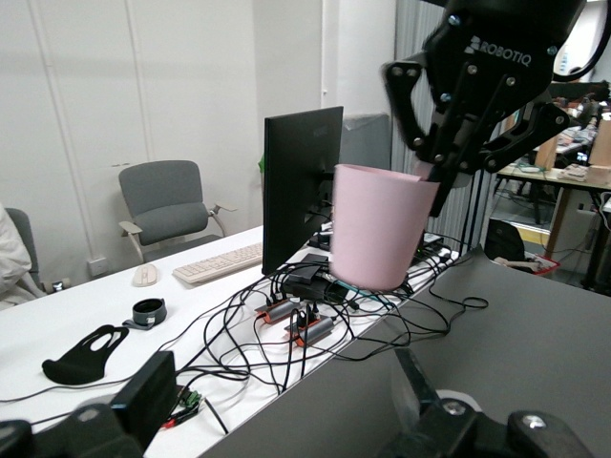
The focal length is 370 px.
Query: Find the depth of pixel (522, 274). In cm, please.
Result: 109.2 centimetres
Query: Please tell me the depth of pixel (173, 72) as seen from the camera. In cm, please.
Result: 213.3 centimetres
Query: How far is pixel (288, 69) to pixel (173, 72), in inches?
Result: 27.1 inches
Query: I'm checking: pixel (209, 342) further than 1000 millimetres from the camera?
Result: no
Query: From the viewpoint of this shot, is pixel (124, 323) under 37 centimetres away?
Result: no
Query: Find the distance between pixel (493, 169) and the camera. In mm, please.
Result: 257 millimetres
